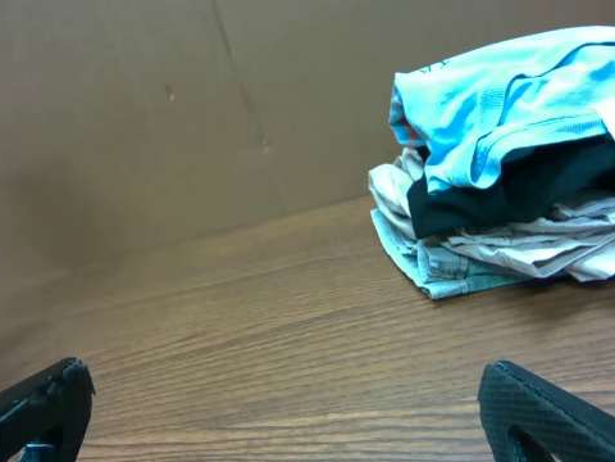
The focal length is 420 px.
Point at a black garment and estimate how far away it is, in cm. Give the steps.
Pixel: (565, 167)
Edge pixels: (548, 145), (558, 202)
Size in pixels = √((558 - 548)² + (202 - 145)²) = 58 px
Actual size ≈ 4.1 cm
Distance from the camera = focal length × actual size / size in pixels = 420 × 4.1 / 58 = 29.7 cm
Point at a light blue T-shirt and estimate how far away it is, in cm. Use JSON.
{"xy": [495, 103], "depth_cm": 31.7}
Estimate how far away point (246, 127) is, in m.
0.581
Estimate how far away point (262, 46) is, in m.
0.523
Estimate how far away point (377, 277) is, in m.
0.434
